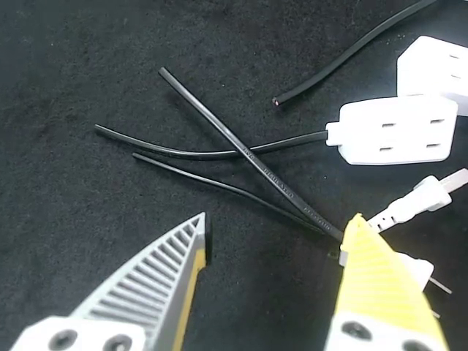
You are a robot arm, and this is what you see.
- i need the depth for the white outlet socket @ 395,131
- 15.7 cm
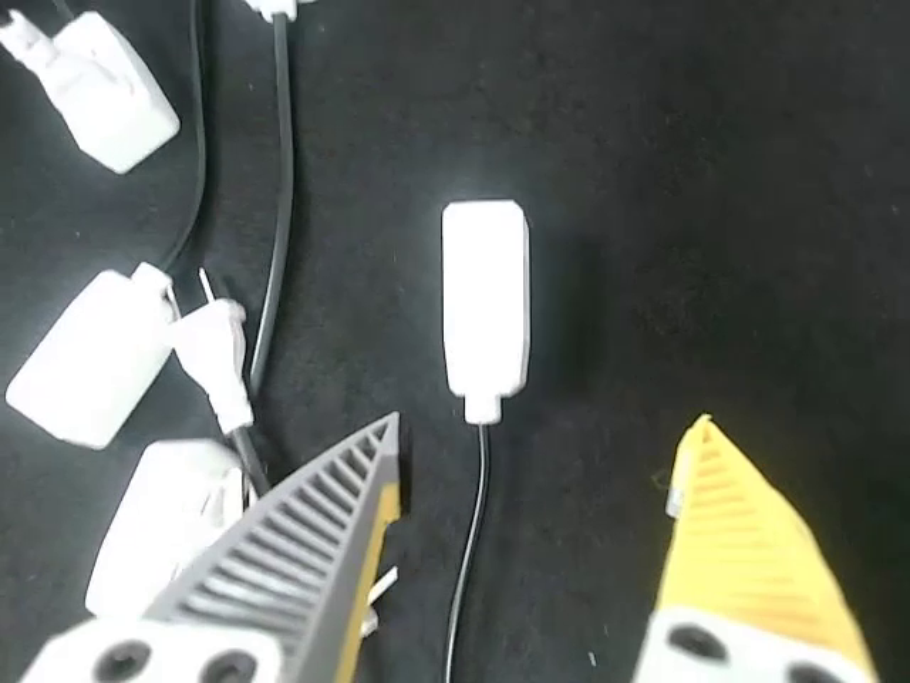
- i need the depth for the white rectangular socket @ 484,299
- 16.7 cm
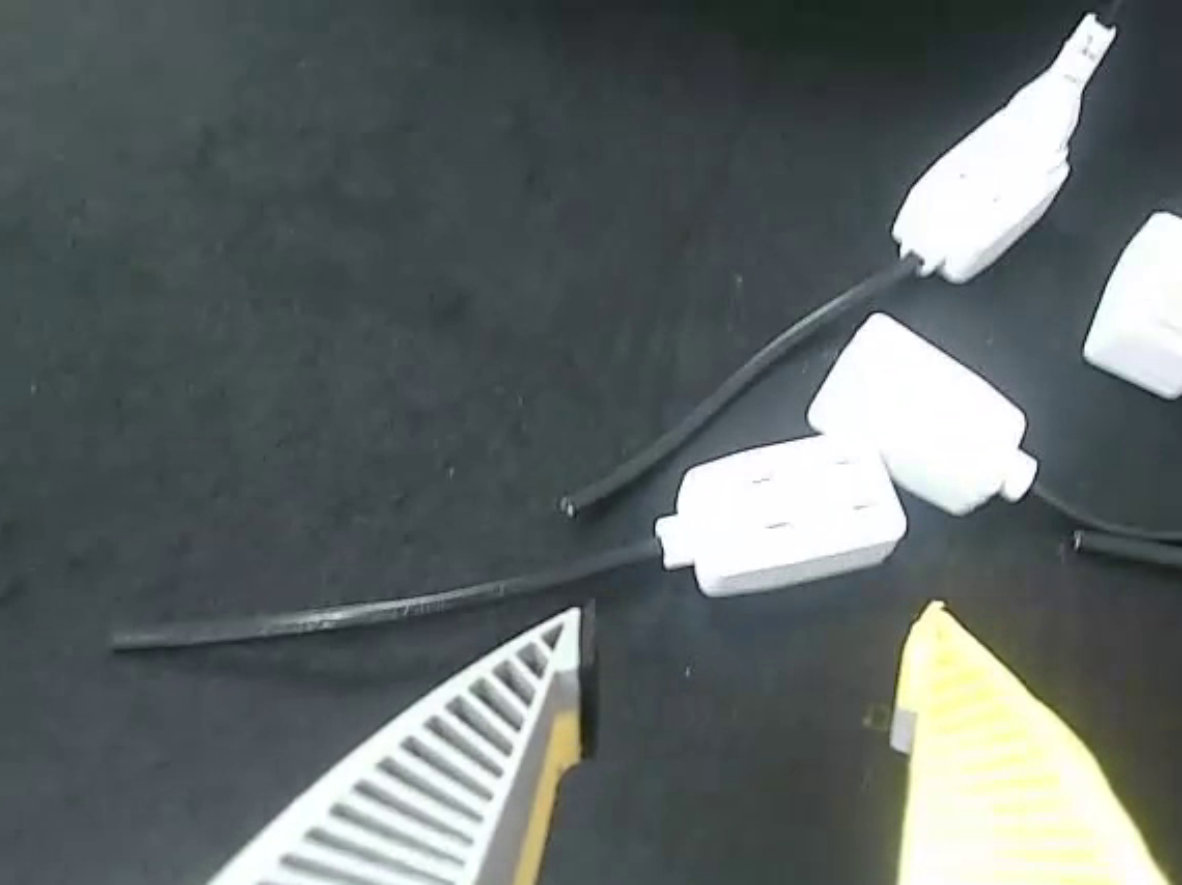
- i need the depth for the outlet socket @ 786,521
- 21.1 cm
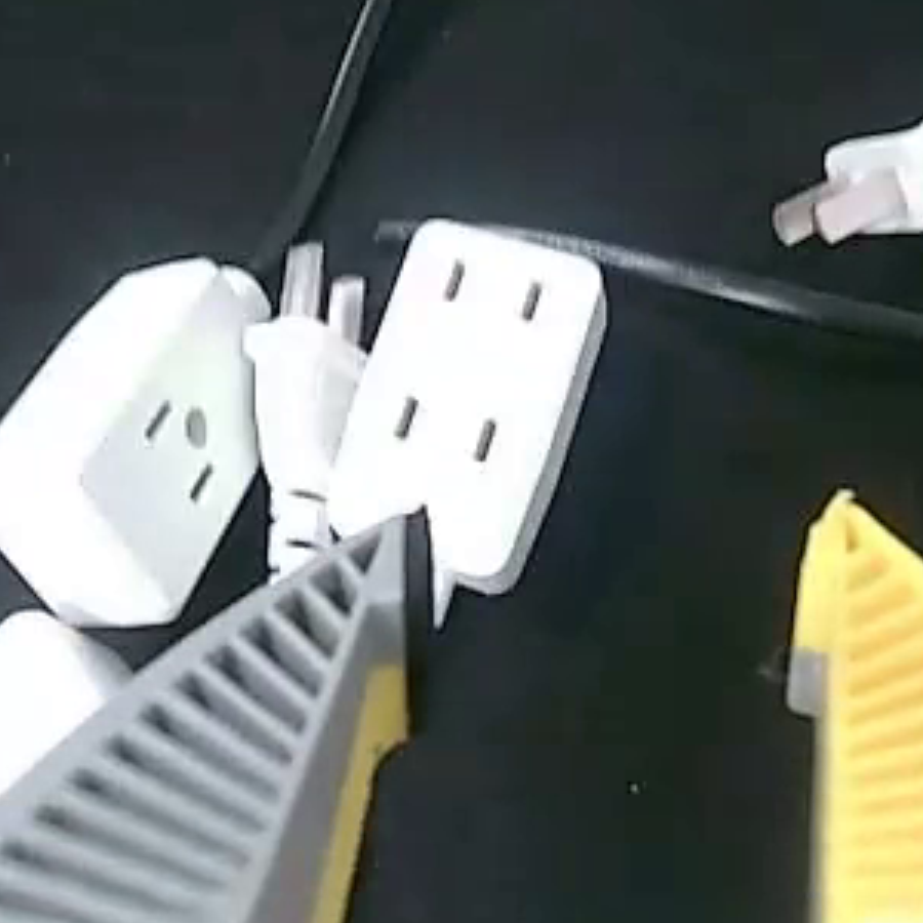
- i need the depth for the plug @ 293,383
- 20.4 cm
